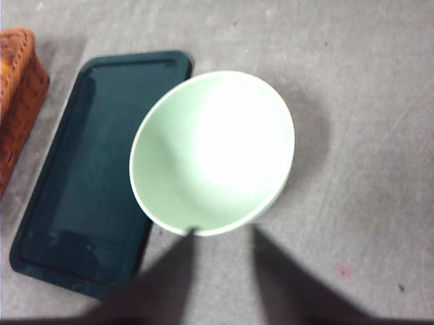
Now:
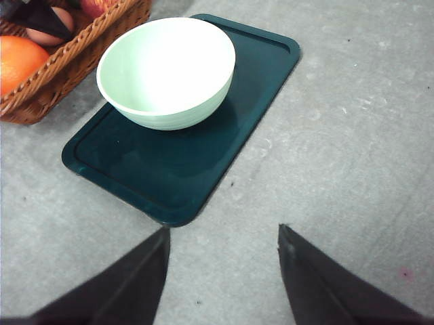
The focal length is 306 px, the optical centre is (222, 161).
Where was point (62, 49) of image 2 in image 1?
out of view
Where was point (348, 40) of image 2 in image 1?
[235, 23]
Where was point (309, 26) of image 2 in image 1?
[194, 24]
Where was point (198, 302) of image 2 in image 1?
out of view
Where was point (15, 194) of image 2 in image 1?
out of view
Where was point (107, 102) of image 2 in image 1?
[34, 191]
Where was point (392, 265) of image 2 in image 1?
[327, 266]
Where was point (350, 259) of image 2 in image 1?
hidden
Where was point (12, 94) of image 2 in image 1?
out of view
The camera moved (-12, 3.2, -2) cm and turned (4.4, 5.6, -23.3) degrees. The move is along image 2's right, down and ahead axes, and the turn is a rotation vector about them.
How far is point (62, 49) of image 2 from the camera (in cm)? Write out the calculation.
In image 1: out of view, so can't triangulate
Depth ≈ 30.7 cm
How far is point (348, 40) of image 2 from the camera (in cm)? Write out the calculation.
In image 1: (235, 23)
Lens distortion: small
Corrected for the turn = (235, 23) rotated by (-4.4, -5.6, 23.3) degrees = (253, 60)
Parallax in x = 253 - 348 = -95 px
Pixels from centre = 253 - 222 = 31 px
Depth = (focal length * move right - pixels from centre * move ahead) / parallax = (306 * (-12) - 31 * (-2)) / (-95) = (-3672 - (-62)) / (-95) = -3610 / (-95) = 38.0 cm
